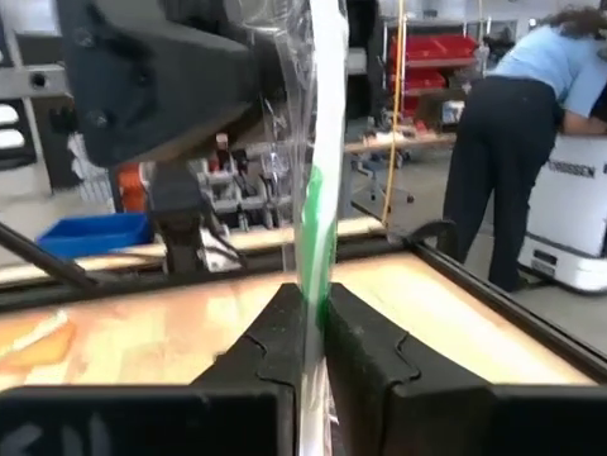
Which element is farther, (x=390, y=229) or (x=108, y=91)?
(x=390, y=229)

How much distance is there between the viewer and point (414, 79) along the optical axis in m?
4.26

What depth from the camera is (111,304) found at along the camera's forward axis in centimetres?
54.1

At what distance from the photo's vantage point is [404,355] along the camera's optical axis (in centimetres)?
6.8

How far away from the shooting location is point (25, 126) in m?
0.14

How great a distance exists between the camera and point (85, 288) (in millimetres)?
546

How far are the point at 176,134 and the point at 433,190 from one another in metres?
4.05

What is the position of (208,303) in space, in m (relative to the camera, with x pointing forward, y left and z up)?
(0.546, 0.131, -0.102)

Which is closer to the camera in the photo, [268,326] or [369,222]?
[268,326]

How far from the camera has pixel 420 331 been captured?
1.572 ft

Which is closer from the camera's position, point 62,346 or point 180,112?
point 180,112

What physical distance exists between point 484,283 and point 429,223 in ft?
0.52

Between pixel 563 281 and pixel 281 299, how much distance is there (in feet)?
8.55

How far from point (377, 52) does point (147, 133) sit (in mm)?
116

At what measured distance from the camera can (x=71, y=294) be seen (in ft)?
1.77

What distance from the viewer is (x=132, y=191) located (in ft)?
8.18

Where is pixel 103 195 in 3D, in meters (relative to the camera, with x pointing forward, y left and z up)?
(2.500, 1.280, 0.206)

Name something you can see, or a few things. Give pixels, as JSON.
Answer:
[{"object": "green-and-clear wrapped toothbrush", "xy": [312, 190]}]
